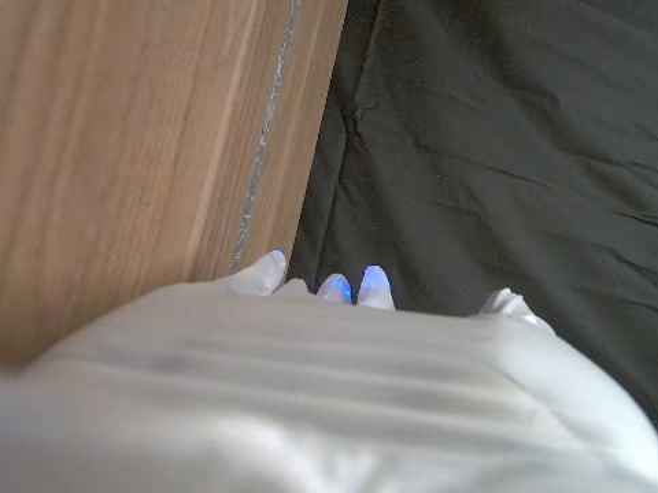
the point at (128, 22)/the point at (649, 163) closer to camera: point at (128, 22)
the point at (649, 163) ↔ the point at (192, 199) distance (inches): 32.2
camera-to-point at (192, 199) distance (inches): 7.8
the point at (492, 189) distance from lens (inches): 21.7
distance between the point at (492, 189) and the point at (458, 54) (inches): 10.1
greater camera distance (the point at (542, 81), the point at (203, 32)): point at (542, 81)
